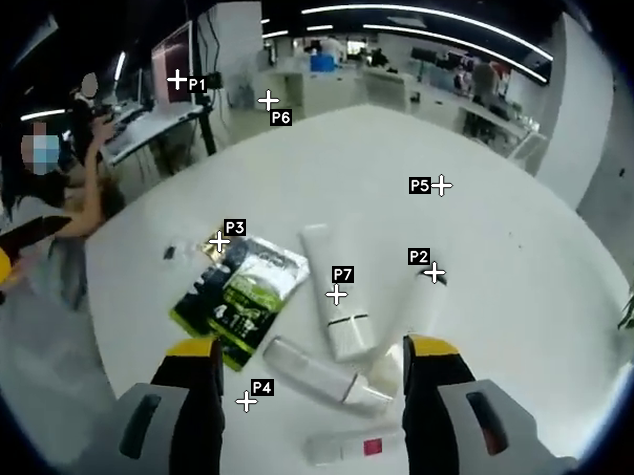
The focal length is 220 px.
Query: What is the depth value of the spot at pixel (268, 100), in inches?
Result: 121.6 inches.
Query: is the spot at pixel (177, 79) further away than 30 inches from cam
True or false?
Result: False.
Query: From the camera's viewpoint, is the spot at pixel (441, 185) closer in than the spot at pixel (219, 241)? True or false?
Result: False.
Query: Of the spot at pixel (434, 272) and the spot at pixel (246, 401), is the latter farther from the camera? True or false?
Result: False.
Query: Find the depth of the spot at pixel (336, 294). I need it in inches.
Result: 8.7 inches.
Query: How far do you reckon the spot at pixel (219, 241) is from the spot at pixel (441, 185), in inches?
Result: 17.3 inches.
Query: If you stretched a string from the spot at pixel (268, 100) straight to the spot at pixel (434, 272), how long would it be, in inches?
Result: 149.0 inches.
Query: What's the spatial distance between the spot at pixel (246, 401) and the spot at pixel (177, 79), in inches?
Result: 27.1 inches.
